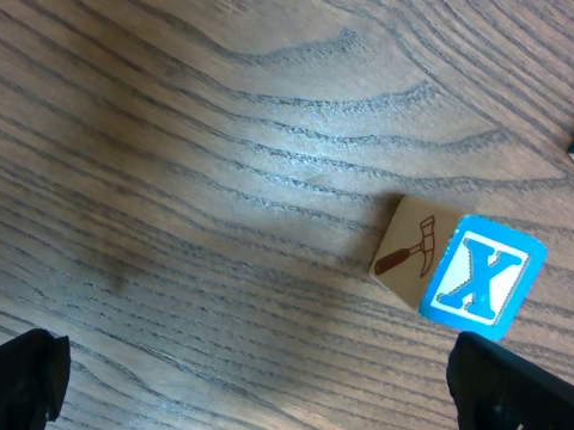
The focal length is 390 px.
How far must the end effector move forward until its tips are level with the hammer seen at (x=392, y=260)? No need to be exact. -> 3 cm
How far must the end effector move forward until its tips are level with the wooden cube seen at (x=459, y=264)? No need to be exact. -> 2 cm
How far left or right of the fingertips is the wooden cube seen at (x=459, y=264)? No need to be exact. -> right 6 cm
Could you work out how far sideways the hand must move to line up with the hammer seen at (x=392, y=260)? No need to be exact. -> right 5 cm
